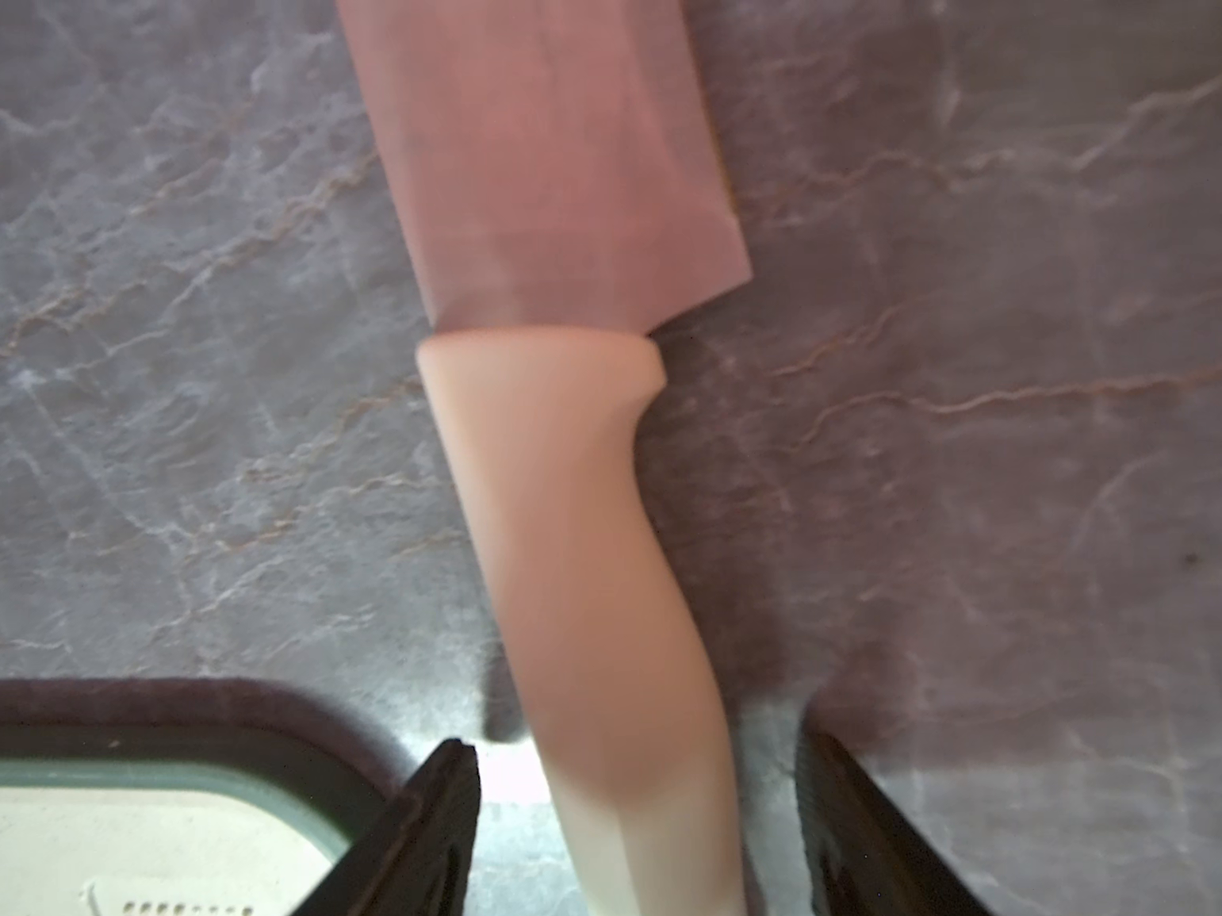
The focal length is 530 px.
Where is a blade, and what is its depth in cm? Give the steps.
Position in the image: (536, 104)
Opposite edges: (391, 193), (704, 109)
Span in pixels = √((704 − 391)² + (193 − 109)²) = 324 px
Physical span ≈ 4.9 cm
Distance = focal length × physical span / span in pixels = 530 × 4.9 / 324 = 8.0 cm
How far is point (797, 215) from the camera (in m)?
0.079
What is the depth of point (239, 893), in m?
0.110
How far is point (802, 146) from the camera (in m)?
0.077
